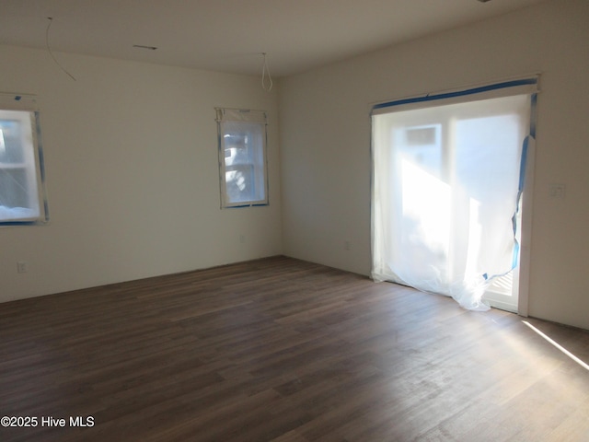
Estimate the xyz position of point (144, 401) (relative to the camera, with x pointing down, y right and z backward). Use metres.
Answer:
(1.08, -0.90, -2.52)

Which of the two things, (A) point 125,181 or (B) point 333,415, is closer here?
(B) point 333,415

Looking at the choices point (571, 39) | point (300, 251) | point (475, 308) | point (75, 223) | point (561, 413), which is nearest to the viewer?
point (561, 413)

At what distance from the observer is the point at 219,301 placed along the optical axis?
4371mm

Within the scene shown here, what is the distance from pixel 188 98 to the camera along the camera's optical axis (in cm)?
551

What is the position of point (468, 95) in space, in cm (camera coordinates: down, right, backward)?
(-118, 163, -392)

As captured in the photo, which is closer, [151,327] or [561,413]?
[561,413]

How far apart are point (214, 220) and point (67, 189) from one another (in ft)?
6.15

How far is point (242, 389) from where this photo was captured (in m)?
2.63

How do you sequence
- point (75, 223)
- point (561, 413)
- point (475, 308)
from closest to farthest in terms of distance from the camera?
point (561, 413) → point (475, 308) → point (75, 223)

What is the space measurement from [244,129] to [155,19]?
8.25ft

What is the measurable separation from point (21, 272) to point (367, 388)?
3.97 metres

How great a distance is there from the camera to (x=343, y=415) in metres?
2.33

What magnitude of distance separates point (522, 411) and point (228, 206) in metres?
4.43

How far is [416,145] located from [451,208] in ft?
2.60

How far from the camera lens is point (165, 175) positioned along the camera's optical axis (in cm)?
541

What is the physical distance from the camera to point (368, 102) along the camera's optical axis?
4.94 m

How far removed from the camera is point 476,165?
3938 mm

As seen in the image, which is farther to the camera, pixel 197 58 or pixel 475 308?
pixel 197 58

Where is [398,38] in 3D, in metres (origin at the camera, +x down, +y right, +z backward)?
(-1.88, 1.07, -4.31)

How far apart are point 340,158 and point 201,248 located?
2.26 metres

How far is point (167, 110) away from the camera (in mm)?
5367

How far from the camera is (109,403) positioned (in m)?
2.50
